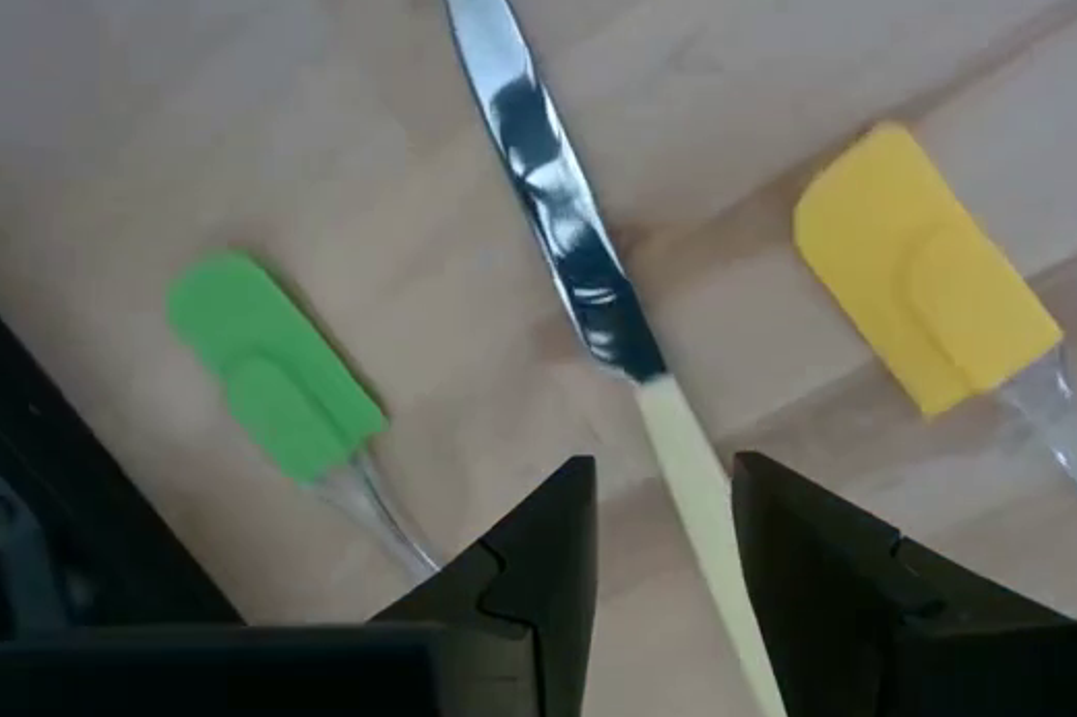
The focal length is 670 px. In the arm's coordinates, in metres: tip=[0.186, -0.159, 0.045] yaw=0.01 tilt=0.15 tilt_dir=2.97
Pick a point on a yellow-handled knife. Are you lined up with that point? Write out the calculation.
Yellow-handled knife: at (687, 457)
Spot straight below the gripper: (672, 366)
Gap right in the image ≈ 0.005 m
Gap up in the image ≈ -0.023 m
Image right, in the arm's axes = (cos(yaw), sin(yaw)) = (cos(0.01), sin(0.01)) = (1.000, 0.010)
Image up, in the arm's axes = (-sin(yaw), cos(yaw)) = (-0.010, 1.000)
Move = gap right × image right + gap up × image up = 0.005 × (1.000, 0.010) + (-0.023) × (-0.010, 1.000) = (0.005, -0.023) m
Goal = tip + move = (0.186, -0.159) + (0.005, -0.023) = (0.191, -0.182) m
Distance to move = √(0.005² + (-0.023)²) = 0.024 m
Lined up (within 0.02 m)? 0.024 ≥ 0.02, so no
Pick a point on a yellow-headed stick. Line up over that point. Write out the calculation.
Yellow-headed stick: at (925, 294)
Spot straight below the gripper: (672, 366)
Gap right in the image ≈ 0.054 m
Gap up in the image ≈ 0.020 m
Image right, in the arm's axes = (cos(yaw), sin(yaw)) = (cos(0.01), sin(0.01)) = (1.000, 0.010)
Image up, in the arm's axes = (-sin(yaw), cos(yaw)) = (-0.010, 1.000)
Move = gap right × image right + gap up × image up = 0.054 × (1.000, 0.010) + 0.020 × (-0.010, 1.000) = (0.054, 0.021) m
Goal = tip + move = (0.186, -0.159) + (0.054, 0.021) = (0.240, -0.138) m
Distance to move = √(0.054² + 0.021²) = 0.058 m
Lined up before moving (within 0.02 m)? 0.058 ≥ 0.02, so no
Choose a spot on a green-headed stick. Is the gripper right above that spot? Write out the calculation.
Green-headed stick: at (269, 375)
Spot straight below the gripper: (672, 366)
Gap right in the image ≈ -0.108 m
Gap up in the image ≈ -0.009 m
Image right, in the arm's axes = (cos(yaw), sin(yaw)) = (cos(0.01), sin(0.01)) = (1.000, 0.010)
Image up, in the arm's axes = (-sin(yaw), cos(yaw)) = (-0.010, 1.000)
Move = gap right × image right + gap up × image up = -0.108 × (1.000, 0.010) + (-0.009) × (-0.010, 1.000) = (-0.108, -0.010) m
Goal = tip + move = (0.186, -0.159) + (-0.108, -0.010) = (0.078, -0.169) m
Distance to move = √((-0.108)² + (-0.010)²) = 0.108 m
Lined up (within 0.02 m)? 0.108 ≥ 0.02, so no
